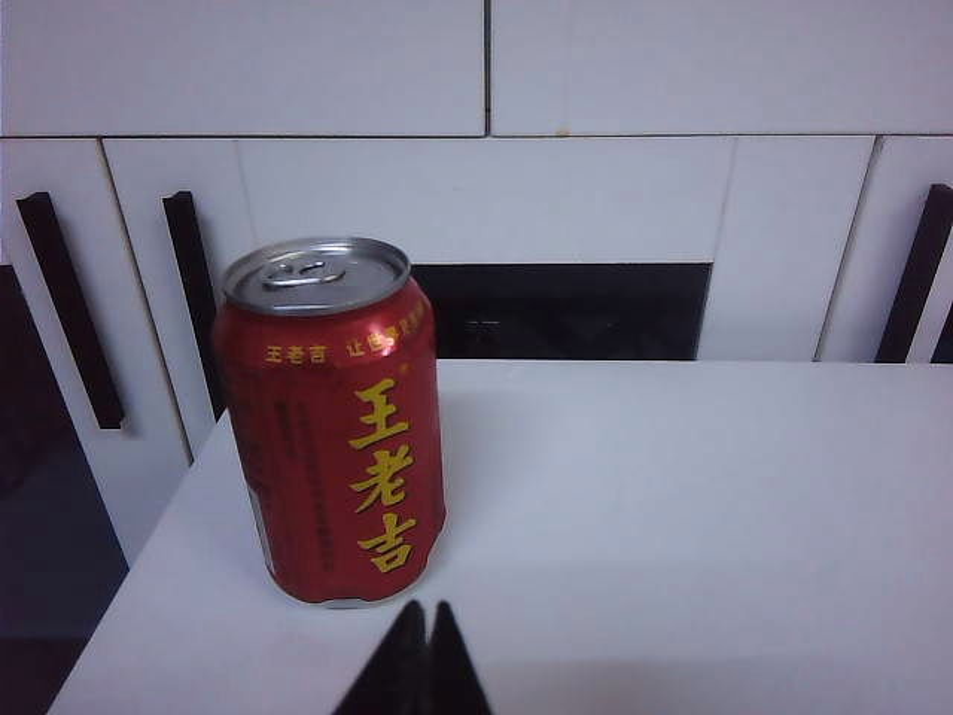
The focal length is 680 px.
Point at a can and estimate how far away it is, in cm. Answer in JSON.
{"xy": [322, 335], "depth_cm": 17.7}
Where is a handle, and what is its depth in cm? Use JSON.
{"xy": [37, 215], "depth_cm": 35.4}
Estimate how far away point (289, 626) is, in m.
0.218
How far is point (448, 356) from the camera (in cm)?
41.1
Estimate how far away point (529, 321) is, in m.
0.398
